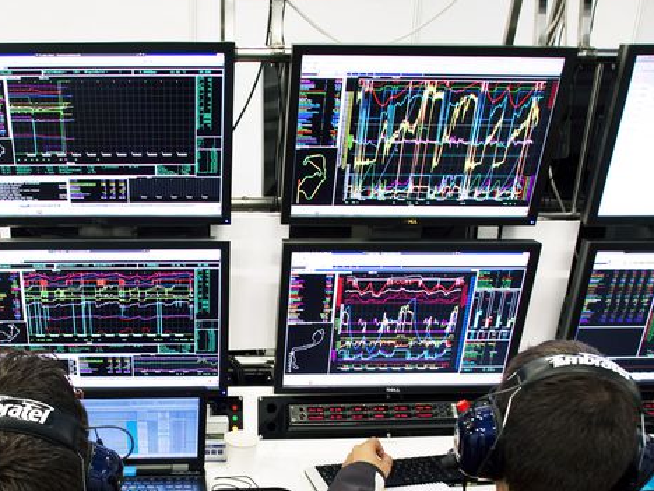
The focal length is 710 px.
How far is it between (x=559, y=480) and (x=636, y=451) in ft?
0.45

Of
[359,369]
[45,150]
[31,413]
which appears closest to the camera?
[31,413]

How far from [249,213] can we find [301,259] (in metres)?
0.21

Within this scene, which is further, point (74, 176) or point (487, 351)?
point (487, 351)

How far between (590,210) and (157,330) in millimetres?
1083

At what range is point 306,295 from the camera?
174cm

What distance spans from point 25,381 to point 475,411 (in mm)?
745

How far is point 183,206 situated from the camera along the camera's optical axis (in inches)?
64.0

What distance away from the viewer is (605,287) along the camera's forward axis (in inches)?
76.9

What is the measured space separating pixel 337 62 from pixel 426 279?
545mm

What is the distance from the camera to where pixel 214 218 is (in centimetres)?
165

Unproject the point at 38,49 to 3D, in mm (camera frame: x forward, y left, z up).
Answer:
(1473, 612, 402)

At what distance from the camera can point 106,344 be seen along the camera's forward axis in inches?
65.1

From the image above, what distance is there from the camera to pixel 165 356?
169cm

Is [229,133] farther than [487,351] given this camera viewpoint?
No

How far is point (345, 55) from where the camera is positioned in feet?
5.35

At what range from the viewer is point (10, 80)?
147cm

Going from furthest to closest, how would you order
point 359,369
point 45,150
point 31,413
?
point 359,369 > point 45,150 > point 31,413

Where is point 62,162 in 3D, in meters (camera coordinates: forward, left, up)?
(1.55, 0.60, 0.18)

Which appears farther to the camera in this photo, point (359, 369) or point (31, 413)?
point (359, 369)

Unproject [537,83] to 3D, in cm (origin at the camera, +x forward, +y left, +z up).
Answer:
(175, -43, 33)

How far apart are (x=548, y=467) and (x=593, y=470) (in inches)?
2.4

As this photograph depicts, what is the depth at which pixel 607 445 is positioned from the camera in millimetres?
1107
